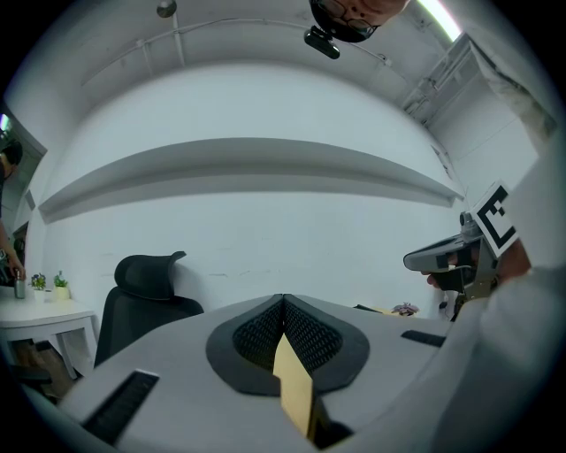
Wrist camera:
### Can you tell if the white wall near x=291, y=231 is more than 780mm away from the camera?
[1] Yes
[2] No
[2] No

### how far apart point x=313, y=118 and the white wall near x=291, y=231
[1] 173mm
[2] 589mm
[3] 320mm
[2] 589mm

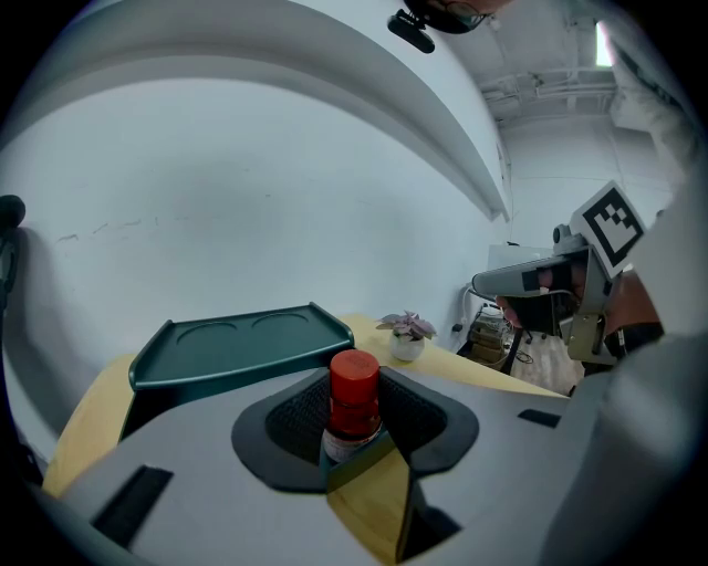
### Can you tell if point x=301, y=366 is more than 70mm away from the camera?
[1] Yes
[2] No
[1] Yes

### how far apart point x=301, y=366 and point x=273, y=221
[1] 288mm
[2] 439mm
[1] 288mm

